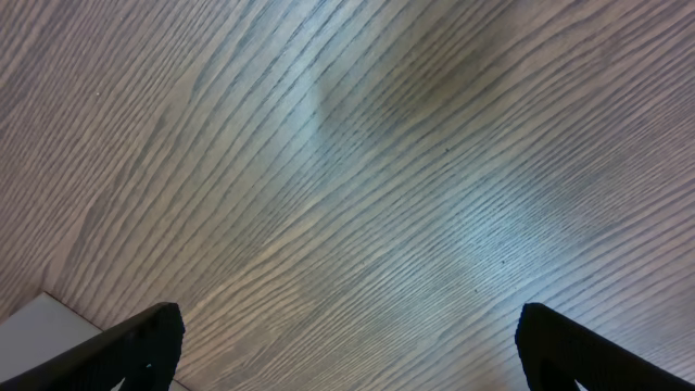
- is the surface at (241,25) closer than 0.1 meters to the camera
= No.
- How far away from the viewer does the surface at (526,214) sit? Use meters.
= 0.258
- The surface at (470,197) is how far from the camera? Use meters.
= 0.256
